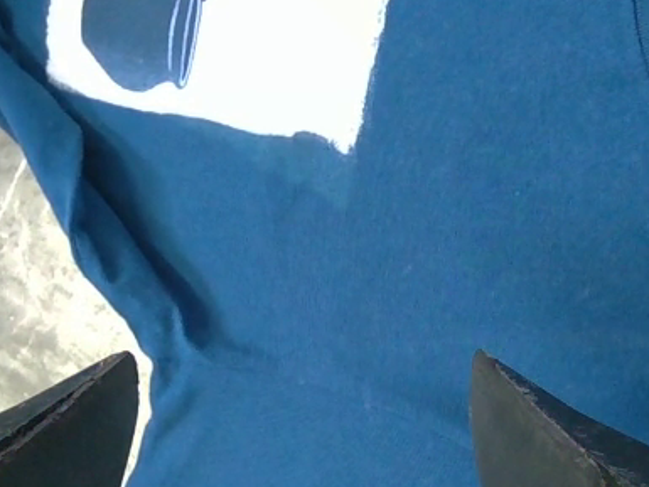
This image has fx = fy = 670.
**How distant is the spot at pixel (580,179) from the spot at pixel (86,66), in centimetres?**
roughly 23.9 centimetres

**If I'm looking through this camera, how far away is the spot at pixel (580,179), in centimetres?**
roughly 20.9 centimetres

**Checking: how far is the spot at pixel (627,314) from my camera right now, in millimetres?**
roughly 203 millimetres

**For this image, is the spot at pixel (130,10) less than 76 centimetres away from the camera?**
yep

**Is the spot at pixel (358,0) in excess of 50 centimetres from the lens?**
nope

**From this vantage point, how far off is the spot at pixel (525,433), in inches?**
roughly 4.1 inches

